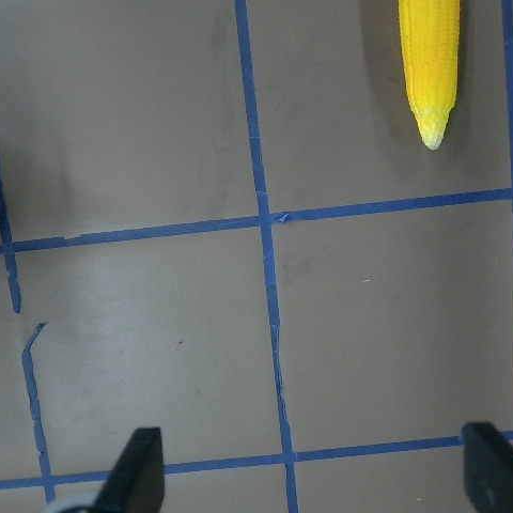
- what's the side-to-side gap from the fingers to the corn @ (429, 21)
I need it in centimetres.
- right 11.1 centimetres
- In the gripper's frame, what's the up/down move from the current aim to the corn @ (429, 21) (centimetres)?
- up 22.2 centimetres
- What distance along the pointing axis separates the jaws from the corn @ (429, 21) (centimetres)?
- 26.4 centimetres
